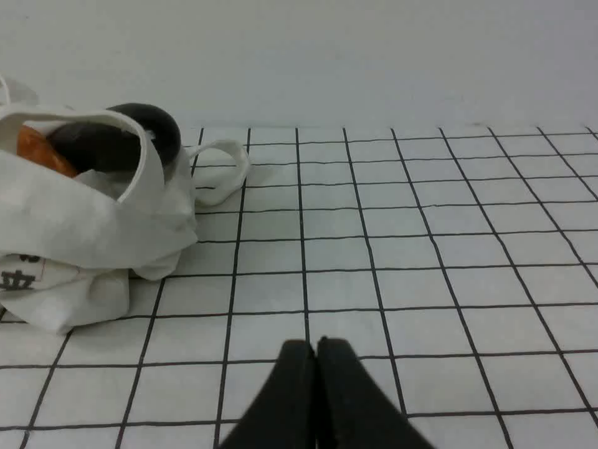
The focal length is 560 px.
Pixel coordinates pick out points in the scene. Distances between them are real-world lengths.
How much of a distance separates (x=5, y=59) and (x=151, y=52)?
0.131 m

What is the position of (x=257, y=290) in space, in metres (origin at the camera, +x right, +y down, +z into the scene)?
(-0.027, 0.043, 0.372)

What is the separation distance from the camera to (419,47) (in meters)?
0.525

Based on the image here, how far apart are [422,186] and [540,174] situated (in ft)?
0.360

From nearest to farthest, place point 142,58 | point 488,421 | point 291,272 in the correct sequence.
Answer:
point 488,421
point 291,272
point 142,58

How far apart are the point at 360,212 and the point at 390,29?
0.179m

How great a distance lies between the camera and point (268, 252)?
15.96 inches

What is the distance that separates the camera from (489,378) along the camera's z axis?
0.312 m

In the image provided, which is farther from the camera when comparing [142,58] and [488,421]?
[142,58]

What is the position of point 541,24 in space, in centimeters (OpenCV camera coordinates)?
(21.9, -18.0, 51.9)

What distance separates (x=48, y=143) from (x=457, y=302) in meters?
0.278

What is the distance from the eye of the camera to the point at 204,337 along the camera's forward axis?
33.5 cm

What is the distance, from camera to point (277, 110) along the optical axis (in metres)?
0.559

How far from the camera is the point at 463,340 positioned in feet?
1.103

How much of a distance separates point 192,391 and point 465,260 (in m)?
0.211

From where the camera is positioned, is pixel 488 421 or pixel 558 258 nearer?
pixel 488 421

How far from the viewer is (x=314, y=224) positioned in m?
0.438

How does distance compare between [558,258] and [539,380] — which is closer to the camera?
[539,380]

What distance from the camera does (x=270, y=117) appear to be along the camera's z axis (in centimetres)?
56.4

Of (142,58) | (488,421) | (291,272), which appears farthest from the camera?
(142,58)

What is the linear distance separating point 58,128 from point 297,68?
245 millimetres

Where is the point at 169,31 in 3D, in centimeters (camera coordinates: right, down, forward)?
(-11.5, -17.0, 49.8)

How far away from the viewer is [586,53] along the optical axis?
54.0cm
